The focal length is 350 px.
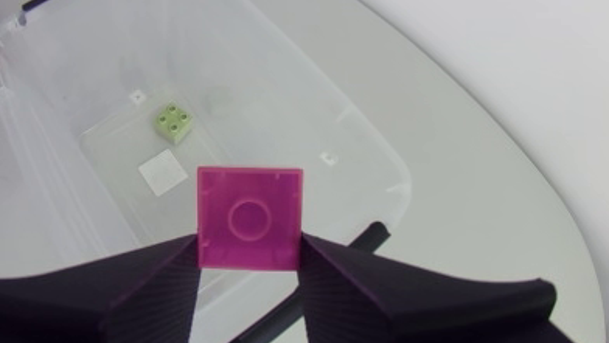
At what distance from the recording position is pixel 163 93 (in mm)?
381

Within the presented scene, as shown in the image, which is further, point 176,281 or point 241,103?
point 241,103

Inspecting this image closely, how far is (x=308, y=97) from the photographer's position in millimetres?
236

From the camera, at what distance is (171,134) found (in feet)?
1.140

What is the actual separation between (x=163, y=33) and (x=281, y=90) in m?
0.158

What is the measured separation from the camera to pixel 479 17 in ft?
1.404

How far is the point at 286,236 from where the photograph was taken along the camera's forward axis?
4.03 inches

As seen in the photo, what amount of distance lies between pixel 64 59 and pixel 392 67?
422 mm

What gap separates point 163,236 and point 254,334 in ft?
0.681

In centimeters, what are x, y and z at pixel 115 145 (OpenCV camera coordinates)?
(-20.4, -2.7, 34.4)

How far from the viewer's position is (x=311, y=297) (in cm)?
8.9

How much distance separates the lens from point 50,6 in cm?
19.7

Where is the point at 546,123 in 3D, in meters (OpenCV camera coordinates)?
(0.385, -0.067, 0.459)

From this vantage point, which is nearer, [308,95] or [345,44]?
[308,95]

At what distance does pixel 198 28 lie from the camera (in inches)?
11.03

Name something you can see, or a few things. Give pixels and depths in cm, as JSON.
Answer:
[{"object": "red brick", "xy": [247, 216], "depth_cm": 10.1}]

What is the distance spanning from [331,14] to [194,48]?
276 mm

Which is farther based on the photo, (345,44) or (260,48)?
(345,44)
